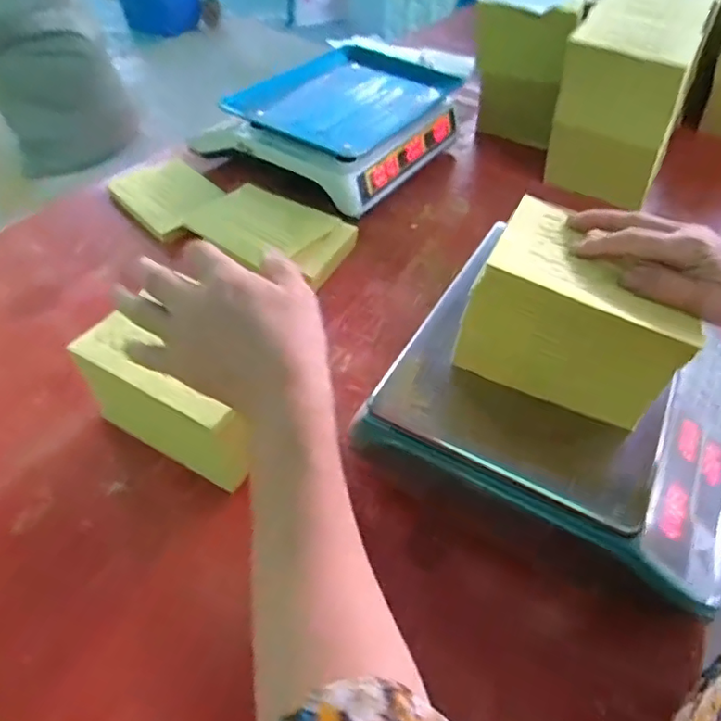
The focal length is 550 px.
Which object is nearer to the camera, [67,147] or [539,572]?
[539,572]

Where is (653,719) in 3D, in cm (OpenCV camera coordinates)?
(21.6, 26.0, 39.7)

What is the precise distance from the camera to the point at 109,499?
20.13 inches

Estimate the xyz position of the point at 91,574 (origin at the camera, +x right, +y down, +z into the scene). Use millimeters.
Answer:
(-205, 164, 469)

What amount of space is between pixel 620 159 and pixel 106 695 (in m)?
0.876

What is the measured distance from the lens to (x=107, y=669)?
42.3cm

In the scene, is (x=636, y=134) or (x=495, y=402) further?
(x=636, y=134)

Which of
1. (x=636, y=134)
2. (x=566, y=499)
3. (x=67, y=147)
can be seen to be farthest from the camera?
(x=67, y=147)

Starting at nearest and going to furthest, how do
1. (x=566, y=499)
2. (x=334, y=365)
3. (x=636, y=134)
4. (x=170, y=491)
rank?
(x=566, y=499), (x=170, y=491), (x=334, y=365), (x=636, y=134)

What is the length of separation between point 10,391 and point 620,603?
1.938 ft

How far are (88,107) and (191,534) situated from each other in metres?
2.182

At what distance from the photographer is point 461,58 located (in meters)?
1.136

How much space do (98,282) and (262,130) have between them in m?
0.284

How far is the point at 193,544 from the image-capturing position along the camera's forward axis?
0.484 meters

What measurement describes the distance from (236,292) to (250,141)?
0.501 metres

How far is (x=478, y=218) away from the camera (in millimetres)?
774

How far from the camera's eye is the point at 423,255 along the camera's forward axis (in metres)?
0.727

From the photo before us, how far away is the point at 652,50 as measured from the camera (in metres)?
0.803

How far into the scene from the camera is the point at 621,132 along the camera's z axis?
0.749 meters

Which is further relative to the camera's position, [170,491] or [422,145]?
[422,145]

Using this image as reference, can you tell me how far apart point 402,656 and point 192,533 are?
259mm

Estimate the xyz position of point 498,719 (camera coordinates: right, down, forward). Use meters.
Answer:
(0.105, 0.264, 0.417)

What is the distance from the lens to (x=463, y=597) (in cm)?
46.0
